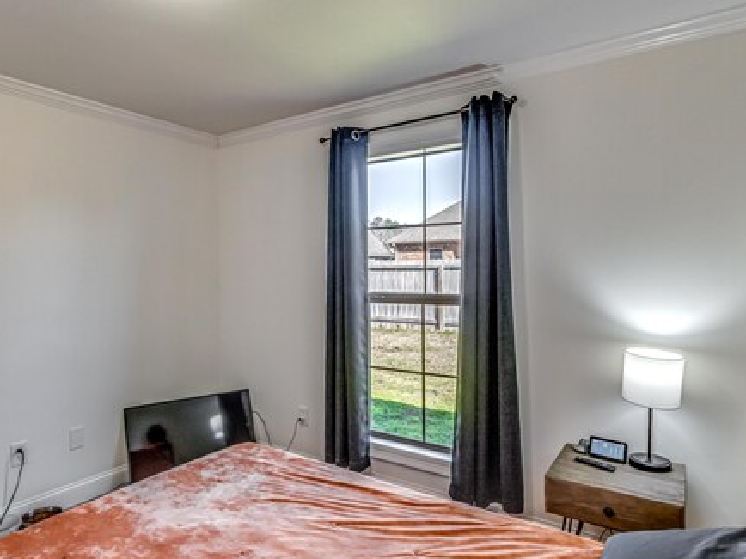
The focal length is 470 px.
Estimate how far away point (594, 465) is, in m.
2.009
